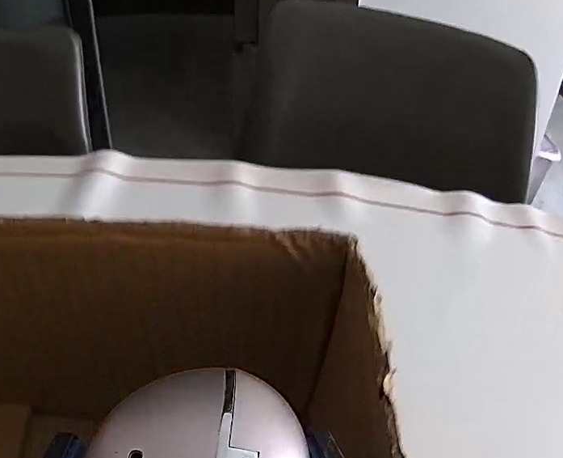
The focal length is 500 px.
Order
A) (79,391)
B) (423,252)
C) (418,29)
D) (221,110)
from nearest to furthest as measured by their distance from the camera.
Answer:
(79,391) → (423,252) → (418,29) → (221,110)

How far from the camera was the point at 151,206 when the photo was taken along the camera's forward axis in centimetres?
42.2

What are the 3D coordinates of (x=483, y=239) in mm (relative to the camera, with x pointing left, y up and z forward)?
(-186, -4, 433)

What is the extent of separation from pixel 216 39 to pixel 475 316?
274.5 centimetres

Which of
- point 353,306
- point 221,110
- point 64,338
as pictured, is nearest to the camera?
point 353,306

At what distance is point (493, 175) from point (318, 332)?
506mm

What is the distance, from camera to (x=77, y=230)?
167 millimetres

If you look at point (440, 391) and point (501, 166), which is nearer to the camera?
point (440, 391)

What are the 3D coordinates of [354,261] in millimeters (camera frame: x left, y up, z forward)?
(-24, -10, 165)

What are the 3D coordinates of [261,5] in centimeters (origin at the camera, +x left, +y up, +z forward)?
(3.5, 66.7, 138.3)

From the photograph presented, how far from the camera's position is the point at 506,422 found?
0.291m

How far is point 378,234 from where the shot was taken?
16.57 inches

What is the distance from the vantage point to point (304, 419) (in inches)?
9.39

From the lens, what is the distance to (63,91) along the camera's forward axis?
0.491 metres

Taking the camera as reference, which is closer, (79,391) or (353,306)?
(353,306)

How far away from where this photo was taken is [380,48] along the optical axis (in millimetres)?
594

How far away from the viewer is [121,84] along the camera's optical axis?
7.401ft

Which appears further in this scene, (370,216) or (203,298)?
(370,216)

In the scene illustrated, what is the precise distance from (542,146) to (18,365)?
1.879 meters

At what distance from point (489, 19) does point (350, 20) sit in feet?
2.517

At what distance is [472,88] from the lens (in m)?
0.592

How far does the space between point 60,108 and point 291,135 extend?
11.22 inches

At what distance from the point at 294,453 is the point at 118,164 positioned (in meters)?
0.413
